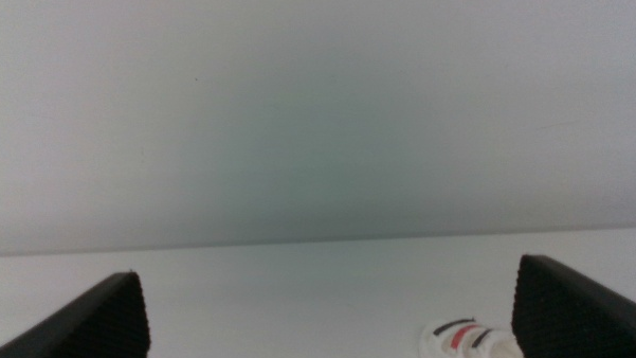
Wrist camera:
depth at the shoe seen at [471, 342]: 0.42 m.
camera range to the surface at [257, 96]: 0.61 m.
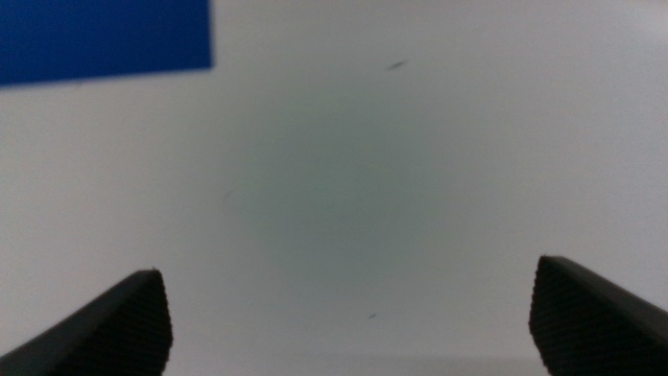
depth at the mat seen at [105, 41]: 0.33 m.
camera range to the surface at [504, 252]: 0.29 m.
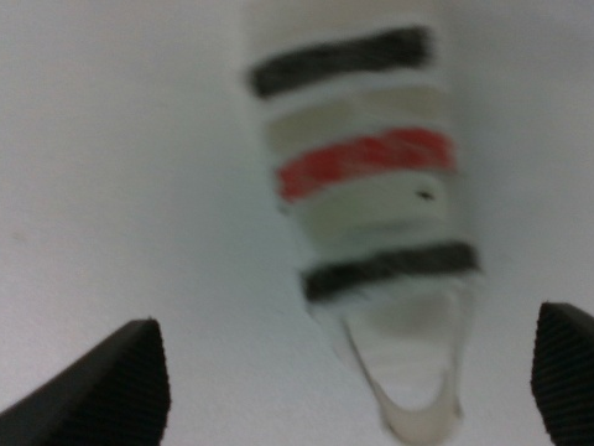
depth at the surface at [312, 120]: 0.13 m.
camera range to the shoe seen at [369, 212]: 0.12 m.
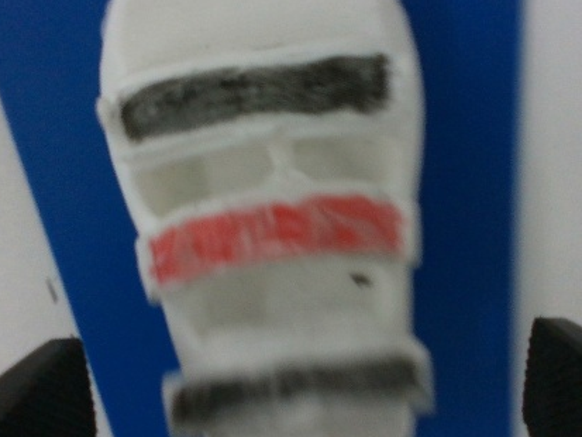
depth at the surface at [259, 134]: 0.11 m.
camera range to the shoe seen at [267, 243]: 0.11 m.
